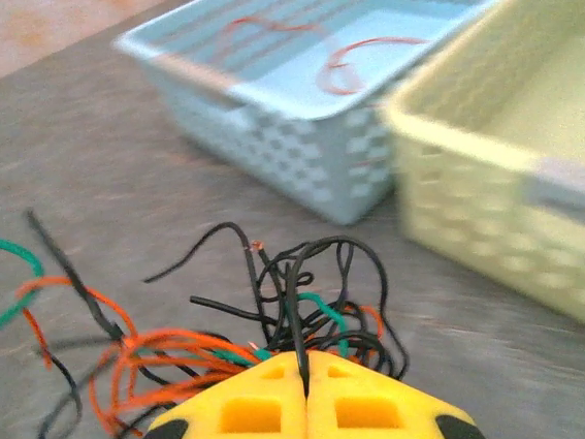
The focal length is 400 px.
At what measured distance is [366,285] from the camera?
0.674ft

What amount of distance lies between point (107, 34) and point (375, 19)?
382mm

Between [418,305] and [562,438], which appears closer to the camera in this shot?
[562,438]

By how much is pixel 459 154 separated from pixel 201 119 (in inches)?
7.42

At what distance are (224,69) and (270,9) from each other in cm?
7.0

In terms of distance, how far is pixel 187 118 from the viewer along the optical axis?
299mm

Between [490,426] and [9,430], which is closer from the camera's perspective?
[490,426]

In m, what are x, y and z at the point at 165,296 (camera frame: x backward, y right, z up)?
(-0.227, -0.071, -0.043)

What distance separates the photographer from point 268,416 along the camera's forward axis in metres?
0.073

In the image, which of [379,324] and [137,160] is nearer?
[379,324]

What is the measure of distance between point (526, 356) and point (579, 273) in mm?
43

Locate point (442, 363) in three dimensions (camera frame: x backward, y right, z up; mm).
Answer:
(-171, 65, -62)

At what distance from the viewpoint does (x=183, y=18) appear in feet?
1.015

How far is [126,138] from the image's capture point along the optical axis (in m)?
0.358

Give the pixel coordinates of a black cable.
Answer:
[294,305]

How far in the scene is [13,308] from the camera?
24.2cm

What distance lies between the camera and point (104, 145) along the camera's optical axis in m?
0.358

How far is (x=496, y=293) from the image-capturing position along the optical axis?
187 millimetres
